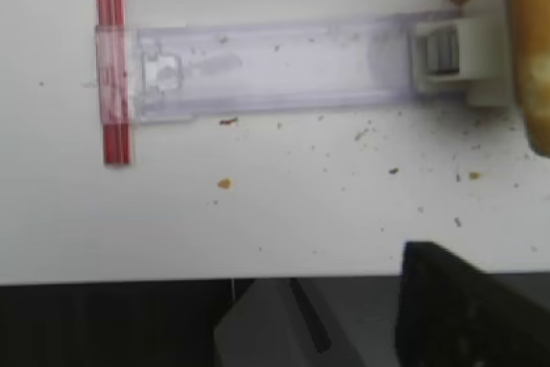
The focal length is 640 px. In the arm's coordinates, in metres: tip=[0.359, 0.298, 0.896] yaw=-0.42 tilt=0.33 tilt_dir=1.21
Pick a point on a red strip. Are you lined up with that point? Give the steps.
Red strip: pixel (116, 99)
Going straight down, the gripper lands at: (192, 196)
Gap right in the image ≈ -0.031 m
Gap up in the image ≈ 0.039 m
Image right, in the arm's axes = (cos(yaw), sin(yaw)) = (cos(-0.42), sin(-0.42)) = (0.913, -0.408)
Image up, in the arm's axes = (-sin(yaw), cos(yaw)) = (0.408, 0.913)
Move = gap right × image right + gap up × image up = -0.031 × (0.913, -0.408) + 0.039 × (0.408, 0.913) = (-0.012, 0.048) m
Target = tip + move = (0.359, 0.298) + (-0.012, 0.048) = (0.347, 0.346) m
Distance to move = √((-0.012)² + 0.048²) = 0.049 m
Lined up (within 0.02 m)? 0.049 ≥ 0.02, so no
